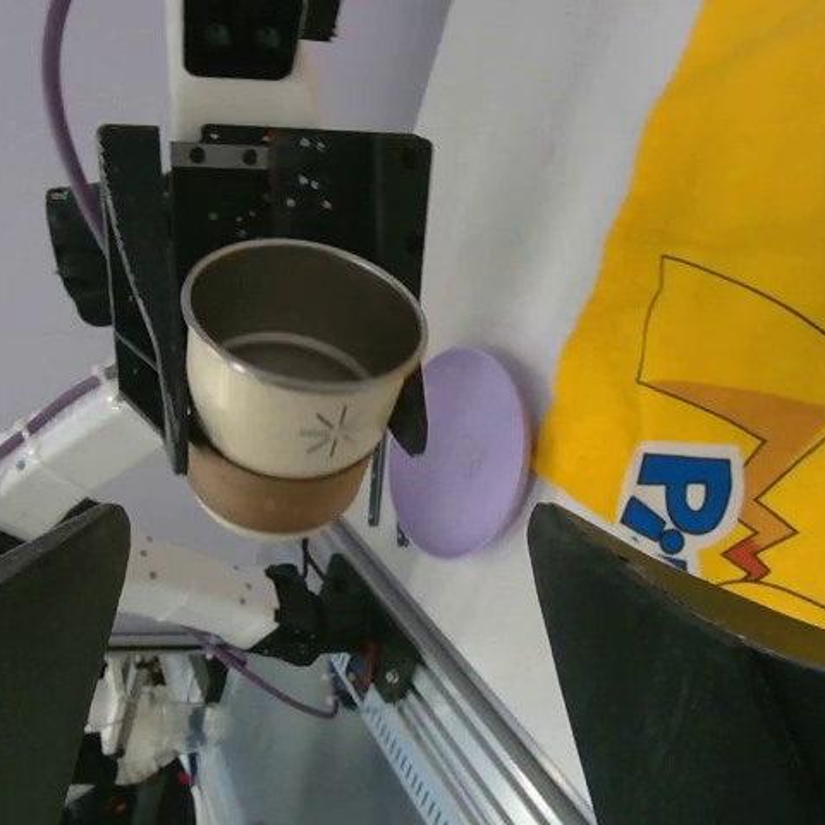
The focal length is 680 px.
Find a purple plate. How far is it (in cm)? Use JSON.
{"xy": [458, 494], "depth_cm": 64.6}
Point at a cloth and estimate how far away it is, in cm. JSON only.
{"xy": [721, 421], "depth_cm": 42.5}
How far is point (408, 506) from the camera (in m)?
0.699
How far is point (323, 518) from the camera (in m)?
0.237
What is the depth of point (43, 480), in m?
0.424
